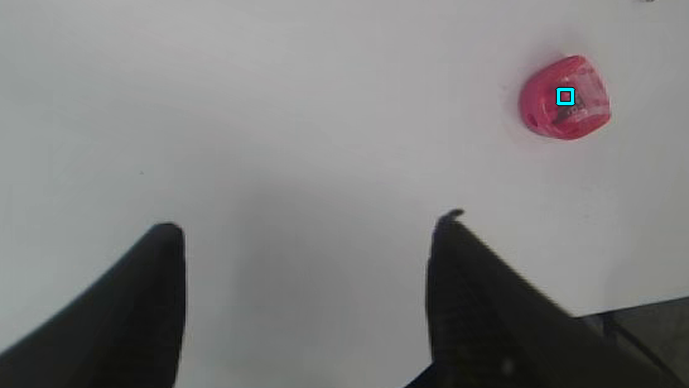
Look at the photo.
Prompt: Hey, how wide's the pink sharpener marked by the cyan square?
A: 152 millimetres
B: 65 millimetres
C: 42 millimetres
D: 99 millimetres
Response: C

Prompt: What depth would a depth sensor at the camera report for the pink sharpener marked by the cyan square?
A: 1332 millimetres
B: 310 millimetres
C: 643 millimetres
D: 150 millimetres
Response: B

